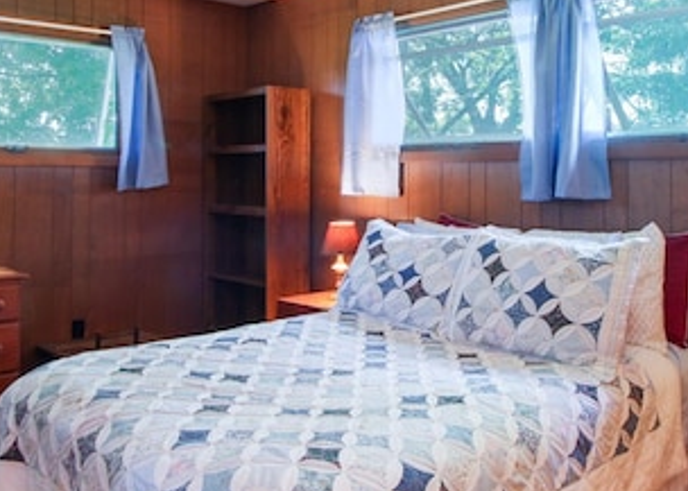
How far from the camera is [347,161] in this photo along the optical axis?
12.9ft

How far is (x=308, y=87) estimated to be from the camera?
4350mm

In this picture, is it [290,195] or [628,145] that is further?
[290,195]

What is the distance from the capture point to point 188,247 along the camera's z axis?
460cm

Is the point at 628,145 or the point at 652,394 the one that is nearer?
the point at 652,394

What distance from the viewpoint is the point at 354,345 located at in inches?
102

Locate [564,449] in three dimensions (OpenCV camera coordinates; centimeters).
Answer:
(55, 50, 189)

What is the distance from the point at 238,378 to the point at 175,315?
8.19ft

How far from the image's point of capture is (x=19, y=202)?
155 inches

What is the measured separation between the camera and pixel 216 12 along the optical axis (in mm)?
4643

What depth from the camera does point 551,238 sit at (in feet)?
8.83

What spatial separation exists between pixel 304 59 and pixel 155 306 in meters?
1.69

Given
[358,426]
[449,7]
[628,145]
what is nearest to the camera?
[358,426]

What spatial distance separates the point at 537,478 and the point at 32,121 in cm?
327

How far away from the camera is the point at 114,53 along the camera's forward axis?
13.6 ft

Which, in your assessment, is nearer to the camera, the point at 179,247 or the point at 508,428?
the point at 508,428

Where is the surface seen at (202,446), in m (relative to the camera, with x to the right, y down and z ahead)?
(-0.30, 0.42, 1.63)

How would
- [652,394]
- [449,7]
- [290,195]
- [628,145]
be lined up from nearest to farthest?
[652,394], [628,145], [449,7], [290,195]

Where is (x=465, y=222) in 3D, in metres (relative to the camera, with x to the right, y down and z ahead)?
(0.55, -0.11, 3.40)

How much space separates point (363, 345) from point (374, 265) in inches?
19.6

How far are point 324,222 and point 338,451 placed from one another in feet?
9.02

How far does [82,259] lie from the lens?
416 cm

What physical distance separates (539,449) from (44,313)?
3.03m
